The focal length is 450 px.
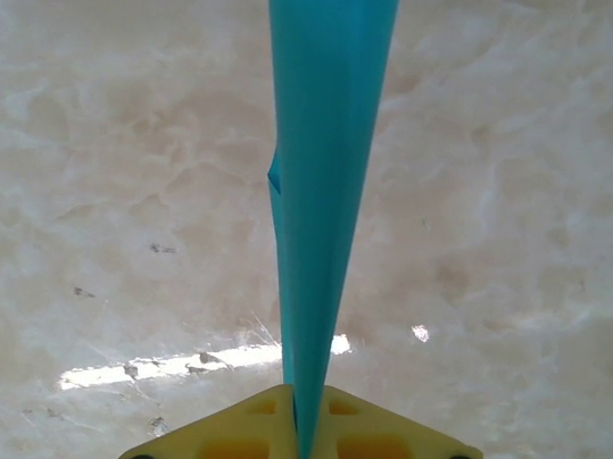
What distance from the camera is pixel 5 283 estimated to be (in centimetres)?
25.0

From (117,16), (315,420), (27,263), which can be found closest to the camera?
(315,420)

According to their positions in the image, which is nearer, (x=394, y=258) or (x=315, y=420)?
(x=315, y=420)

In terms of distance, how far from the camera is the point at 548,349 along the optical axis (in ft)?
0.919

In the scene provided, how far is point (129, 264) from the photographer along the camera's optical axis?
253 millimetres

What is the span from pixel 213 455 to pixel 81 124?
218mm

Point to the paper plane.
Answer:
[330,132]

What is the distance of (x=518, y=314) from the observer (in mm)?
274

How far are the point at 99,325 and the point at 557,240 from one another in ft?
0.905

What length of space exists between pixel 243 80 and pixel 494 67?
136mm

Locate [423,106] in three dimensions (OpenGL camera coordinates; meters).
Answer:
(0.064, 0.067, -0.246)

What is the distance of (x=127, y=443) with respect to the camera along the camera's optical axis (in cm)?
27.5

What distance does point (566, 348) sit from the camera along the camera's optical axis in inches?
11.06

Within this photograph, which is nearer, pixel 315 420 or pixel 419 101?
pixel 315 420

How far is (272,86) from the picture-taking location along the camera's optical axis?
239 millimetres

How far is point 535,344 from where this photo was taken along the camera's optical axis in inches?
10.98

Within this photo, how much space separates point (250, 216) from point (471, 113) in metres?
0.135

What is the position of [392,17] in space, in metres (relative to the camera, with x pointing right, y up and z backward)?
(0.042, 0.104, -0.221)
